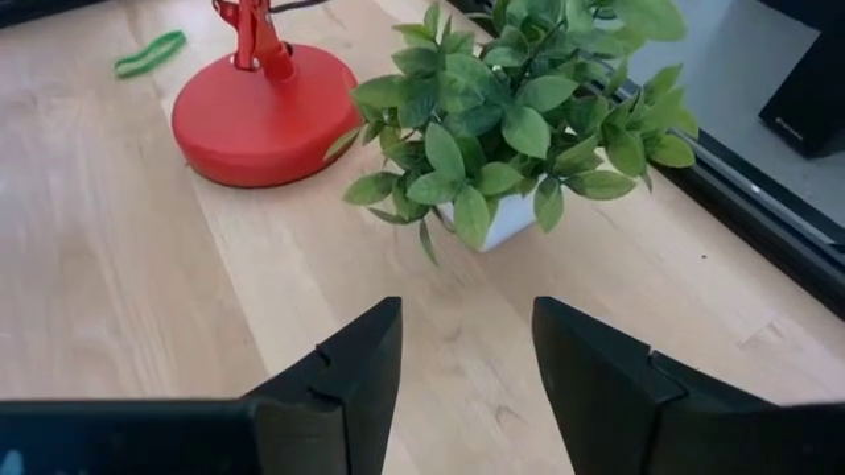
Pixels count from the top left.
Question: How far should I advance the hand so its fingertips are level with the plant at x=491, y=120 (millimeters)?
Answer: Approximately 79 millimeters.

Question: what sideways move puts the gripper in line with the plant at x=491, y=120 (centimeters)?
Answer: Right by 1.6 centimeters.

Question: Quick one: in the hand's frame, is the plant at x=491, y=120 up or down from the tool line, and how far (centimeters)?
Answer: Up by 4.0 centimeters.

